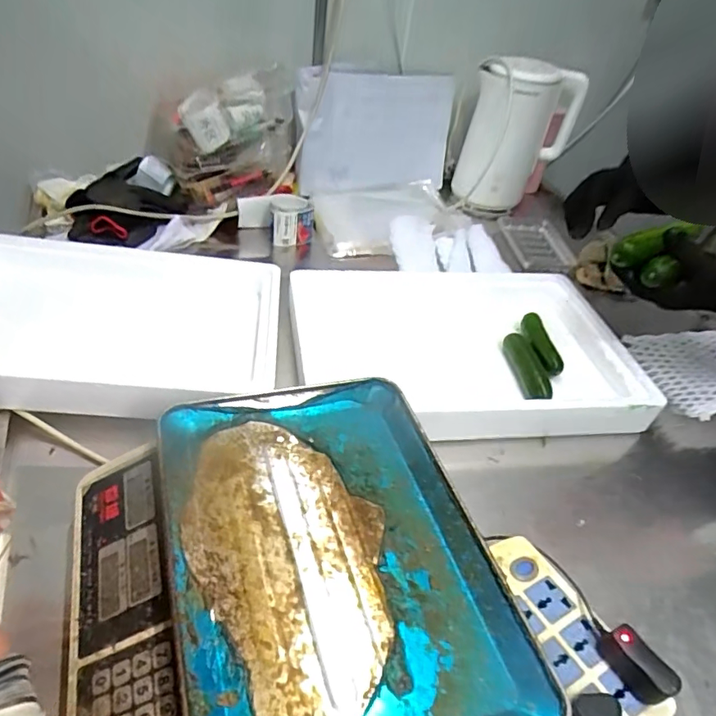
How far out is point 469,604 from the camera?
369 millimetres

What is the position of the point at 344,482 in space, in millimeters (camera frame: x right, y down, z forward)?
(-13, 110, 433)

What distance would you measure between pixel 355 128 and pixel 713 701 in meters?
0.970

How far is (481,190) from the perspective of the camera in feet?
3.402

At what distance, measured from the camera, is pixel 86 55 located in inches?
33.98

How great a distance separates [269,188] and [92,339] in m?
0.414

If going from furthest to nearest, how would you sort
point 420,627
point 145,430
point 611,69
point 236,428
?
point 611,69 > point 145,430 > point 236,428 > point 420,627

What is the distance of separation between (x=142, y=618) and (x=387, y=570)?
0.192 m

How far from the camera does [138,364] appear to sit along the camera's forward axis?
31.32 inches

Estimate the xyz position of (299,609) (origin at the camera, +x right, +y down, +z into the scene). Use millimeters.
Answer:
(-42, 182, 345)

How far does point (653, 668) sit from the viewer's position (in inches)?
15.35

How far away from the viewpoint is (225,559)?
364 millimetres

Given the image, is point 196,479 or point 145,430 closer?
point 196,479

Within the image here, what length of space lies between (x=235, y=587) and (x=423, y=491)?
0.586 feet

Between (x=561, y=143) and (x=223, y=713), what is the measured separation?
3.796 ft

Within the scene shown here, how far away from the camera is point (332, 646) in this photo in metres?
0.329

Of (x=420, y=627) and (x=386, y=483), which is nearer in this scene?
(x=420, y=627)

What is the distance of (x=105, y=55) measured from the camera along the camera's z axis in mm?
874

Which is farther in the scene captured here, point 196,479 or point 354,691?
point 196,479

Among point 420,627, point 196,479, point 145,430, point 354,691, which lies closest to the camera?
point 354,691

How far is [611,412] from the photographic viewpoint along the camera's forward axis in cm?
62.7

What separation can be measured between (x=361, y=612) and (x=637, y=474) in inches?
17.14

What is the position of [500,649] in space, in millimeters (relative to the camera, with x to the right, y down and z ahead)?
(101, 207, 347)
